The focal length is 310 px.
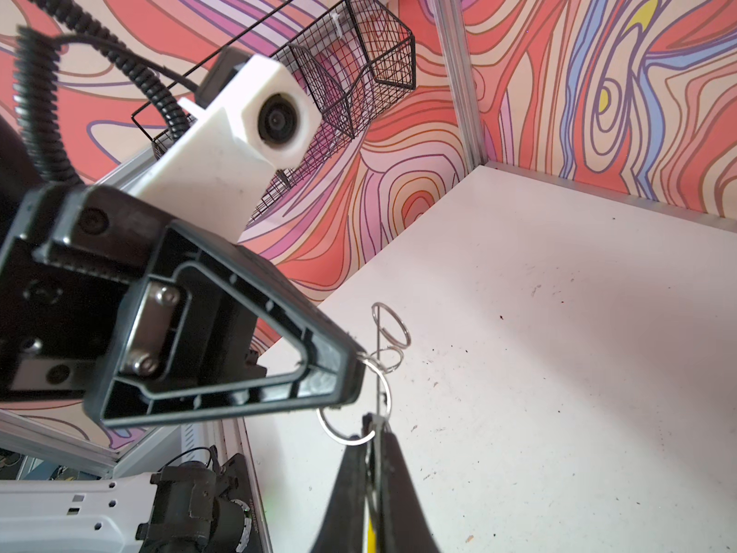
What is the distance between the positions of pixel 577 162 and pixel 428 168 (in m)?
0.296

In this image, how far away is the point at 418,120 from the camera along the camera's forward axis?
665mm

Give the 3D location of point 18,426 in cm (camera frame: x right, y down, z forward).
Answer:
(-58.4, 23.5, 51.0)

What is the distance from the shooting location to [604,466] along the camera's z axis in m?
0.318

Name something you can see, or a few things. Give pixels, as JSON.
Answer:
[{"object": "small wire ring", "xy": [366, 361]}]

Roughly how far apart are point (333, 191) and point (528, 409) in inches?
19.26

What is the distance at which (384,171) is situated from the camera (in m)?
0.677

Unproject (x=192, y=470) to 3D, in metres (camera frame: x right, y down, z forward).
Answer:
(-0.211, 0.218, 0.371)

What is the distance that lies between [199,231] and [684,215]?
2.067 ft

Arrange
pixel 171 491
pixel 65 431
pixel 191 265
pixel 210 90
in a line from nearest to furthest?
pixel 191 265
pixel 210 90
pixel 171 491
pixel 65 431

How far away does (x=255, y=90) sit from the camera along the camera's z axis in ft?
0.401

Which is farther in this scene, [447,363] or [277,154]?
[447,363]

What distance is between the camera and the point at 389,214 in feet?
2.387

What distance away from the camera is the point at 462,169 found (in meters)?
0.781

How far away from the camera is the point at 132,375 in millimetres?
98

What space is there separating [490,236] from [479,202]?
0.343ft

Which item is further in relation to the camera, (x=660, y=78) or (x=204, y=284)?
(x=660, y=78)

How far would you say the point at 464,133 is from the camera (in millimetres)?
724
